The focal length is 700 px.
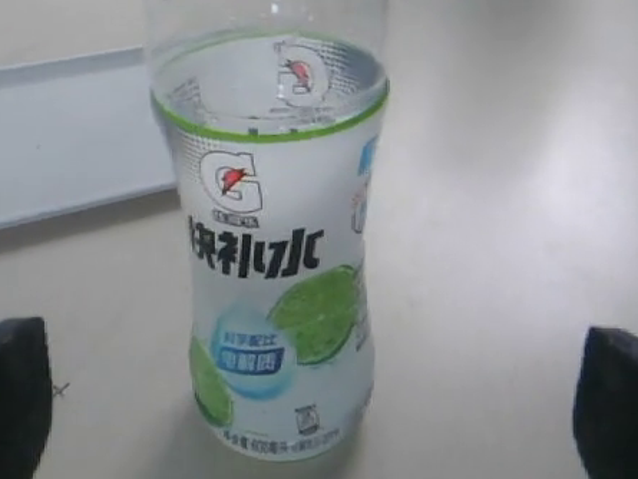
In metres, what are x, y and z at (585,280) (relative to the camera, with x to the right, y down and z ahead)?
(0.128, 0.019, 0.343)

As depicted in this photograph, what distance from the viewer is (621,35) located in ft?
1.885

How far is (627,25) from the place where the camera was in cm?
59.4

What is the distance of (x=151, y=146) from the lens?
431 millimetres

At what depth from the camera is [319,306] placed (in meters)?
0.225

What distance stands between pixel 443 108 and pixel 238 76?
32.1 cm

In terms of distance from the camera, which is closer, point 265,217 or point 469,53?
point 265,217

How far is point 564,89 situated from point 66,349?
14.70 inches

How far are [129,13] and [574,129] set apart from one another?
1.263 feet

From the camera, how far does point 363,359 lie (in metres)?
0.260

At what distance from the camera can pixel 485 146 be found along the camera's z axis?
17.19 inches

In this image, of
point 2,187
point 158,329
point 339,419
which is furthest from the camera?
point 2,187

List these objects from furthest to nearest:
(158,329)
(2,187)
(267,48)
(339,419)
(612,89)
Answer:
1. (612,89)
2. (2,187)
3. (158,329)
4. (339,419)
5. (267,48)

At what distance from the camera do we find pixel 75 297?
33.0 cm

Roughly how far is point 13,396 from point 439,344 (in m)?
0.226

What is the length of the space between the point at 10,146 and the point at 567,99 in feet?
1.204

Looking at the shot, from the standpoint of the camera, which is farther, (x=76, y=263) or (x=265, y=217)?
(x=76, y=263)

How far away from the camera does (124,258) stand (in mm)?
352

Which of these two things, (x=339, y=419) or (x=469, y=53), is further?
(x=469, y=53)

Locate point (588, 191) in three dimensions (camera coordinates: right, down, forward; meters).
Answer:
(0.152, -0.027, 0.401)

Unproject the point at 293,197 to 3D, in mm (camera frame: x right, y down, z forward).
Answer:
(-7, -12, 193)

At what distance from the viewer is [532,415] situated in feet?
0.927

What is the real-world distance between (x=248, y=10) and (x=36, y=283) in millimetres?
216
